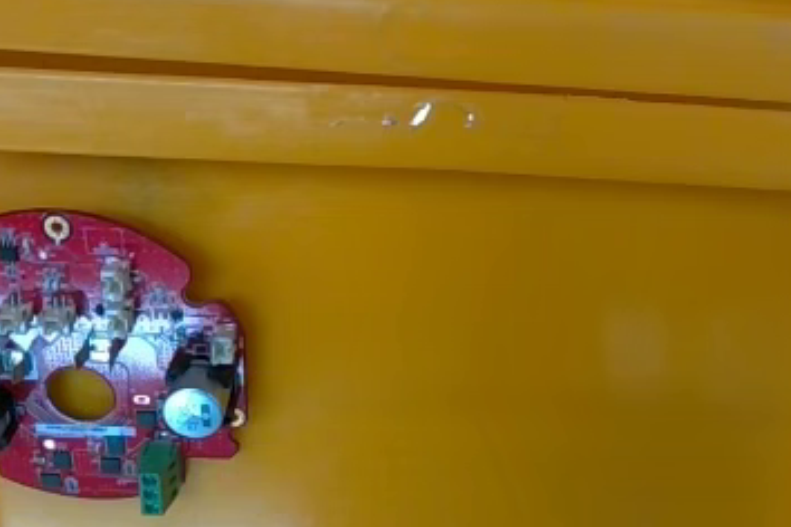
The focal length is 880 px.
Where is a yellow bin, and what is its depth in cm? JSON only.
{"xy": [530, 298], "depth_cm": 24.4}
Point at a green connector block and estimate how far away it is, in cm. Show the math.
Location: (157, 467)
Endpoints: (160, 441), (160, 514)
Size in pixels = 514 - 441 = 73 px
Real size ≈ 2.0 cm
Depth = focal length · real size / size in pixels = 880 · 2.0 / 73 = 24.1 cm
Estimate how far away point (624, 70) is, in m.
0.161
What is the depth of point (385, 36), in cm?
15.7
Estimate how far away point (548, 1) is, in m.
0.159
